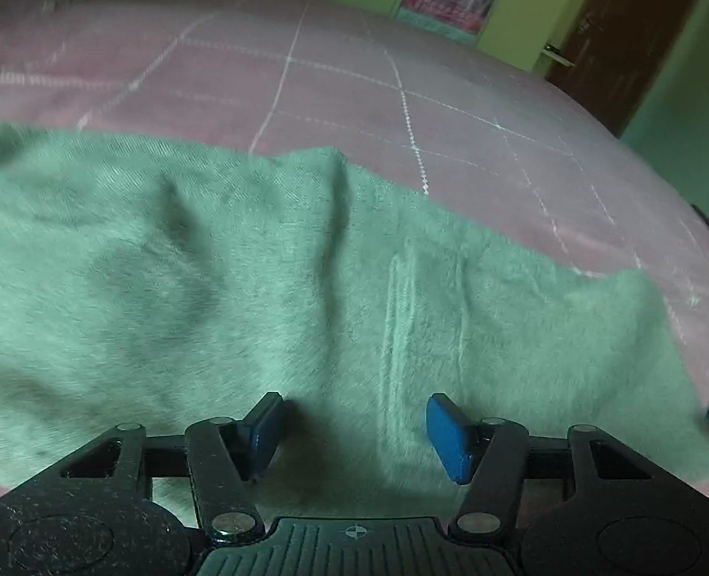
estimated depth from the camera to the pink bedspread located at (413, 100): 503 millimetres
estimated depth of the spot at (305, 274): 221 millimetres
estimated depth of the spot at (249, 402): 158 millimetres
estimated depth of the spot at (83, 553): 43 millimetres
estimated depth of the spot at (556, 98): 1016 millimetres
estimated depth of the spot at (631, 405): 215 millimetres
